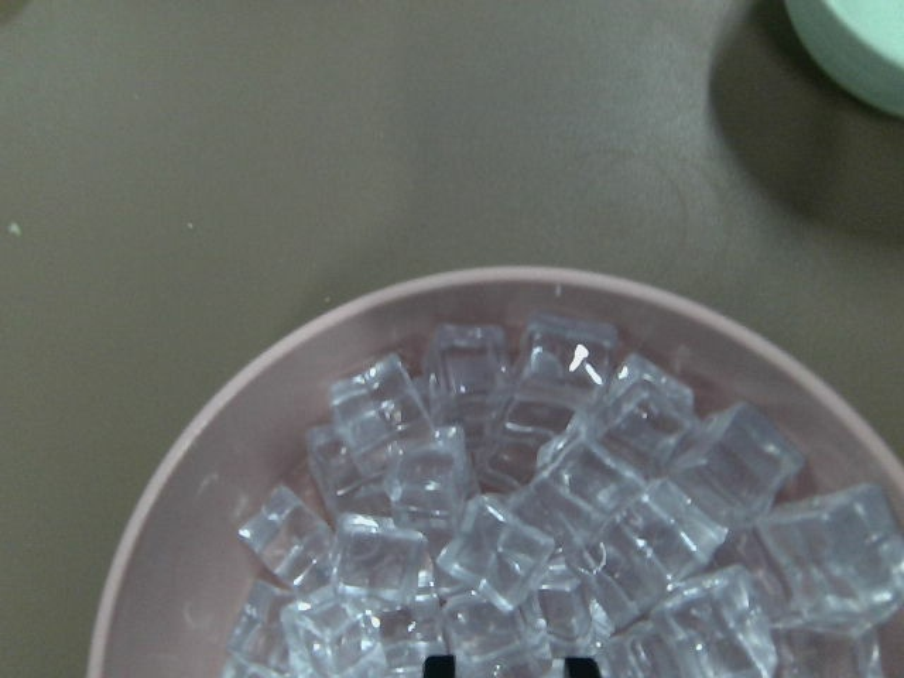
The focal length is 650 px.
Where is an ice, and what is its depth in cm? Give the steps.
Position in the image: (290, 537)
Edges: (260, 511), (328, 574)
Size in the image = √((328 - 260)² + (574 - 511)²) = 93 px
Physical size ≈ 2.7 cm
Depth = focal length · physical size / size in the image = 650 · 2.7 / 93 = 18.9 cm
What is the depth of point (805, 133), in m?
0.248
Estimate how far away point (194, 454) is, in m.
0.160
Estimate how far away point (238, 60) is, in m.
0.287
